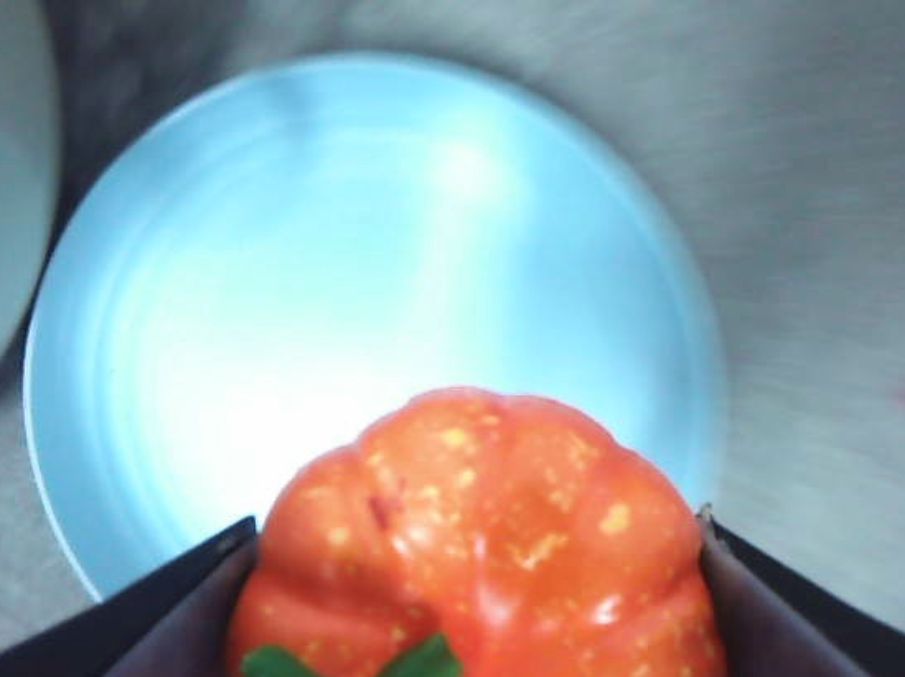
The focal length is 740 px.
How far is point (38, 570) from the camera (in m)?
0.25
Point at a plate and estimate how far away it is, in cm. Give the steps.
Pixel: (348, 234)
Opposite edges: (26, 355), (686, 252)
Size in the image = √((686 - 26)² + (355 - 252)²) = 668 px
Actual size ≈ 19.1 cm
Depth = focal length · actual size / size in the image = 740 · 19.1 / 668 = 21.2 cm
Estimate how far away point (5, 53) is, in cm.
17.3
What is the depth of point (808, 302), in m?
0.24
